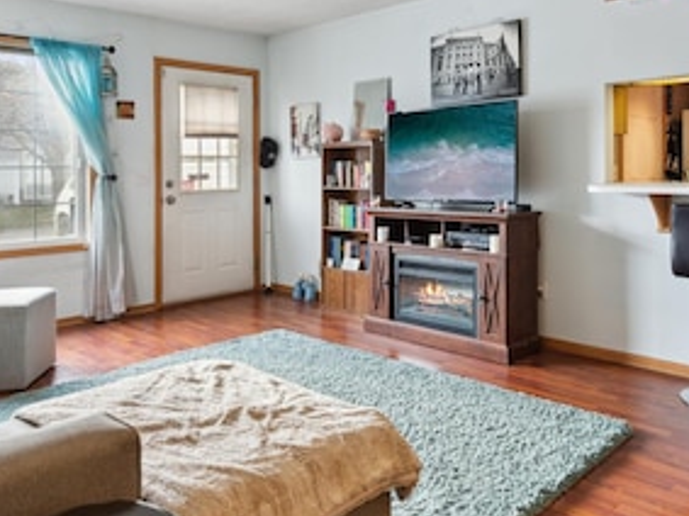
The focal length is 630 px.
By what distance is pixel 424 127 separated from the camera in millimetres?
4294

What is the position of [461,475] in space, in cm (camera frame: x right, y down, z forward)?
(45, 79, 241)

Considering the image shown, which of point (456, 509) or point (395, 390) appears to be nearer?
point (456, 509)

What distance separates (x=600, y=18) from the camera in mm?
3538

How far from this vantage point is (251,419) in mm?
1855

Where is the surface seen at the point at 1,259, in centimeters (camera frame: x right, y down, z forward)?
(-240, -3, 470)

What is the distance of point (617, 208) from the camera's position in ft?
11.9

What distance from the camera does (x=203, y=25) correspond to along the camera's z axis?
5.45m

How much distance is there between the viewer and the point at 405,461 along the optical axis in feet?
5.93

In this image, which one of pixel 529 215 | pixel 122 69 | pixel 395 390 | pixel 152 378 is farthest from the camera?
pixel 122 69

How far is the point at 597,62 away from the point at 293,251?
327cm

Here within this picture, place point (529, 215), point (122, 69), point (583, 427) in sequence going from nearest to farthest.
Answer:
point (583, 427) < point (529, 215) < point (122, 69)

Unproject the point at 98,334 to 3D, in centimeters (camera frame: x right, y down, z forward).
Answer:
(-171, 51, 472)

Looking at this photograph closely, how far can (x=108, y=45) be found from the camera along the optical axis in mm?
4981

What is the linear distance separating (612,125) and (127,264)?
3838 mm

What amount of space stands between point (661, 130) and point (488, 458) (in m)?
3.03

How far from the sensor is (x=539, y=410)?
2.97 metres

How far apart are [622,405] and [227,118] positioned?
13.8 ft

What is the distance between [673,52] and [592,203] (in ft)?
3.26

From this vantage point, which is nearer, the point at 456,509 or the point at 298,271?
the point at 456,509

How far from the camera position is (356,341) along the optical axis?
4316 millimetres

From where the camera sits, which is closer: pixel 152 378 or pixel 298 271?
pixel 152 378

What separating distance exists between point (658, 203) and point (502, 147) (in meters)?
0.99
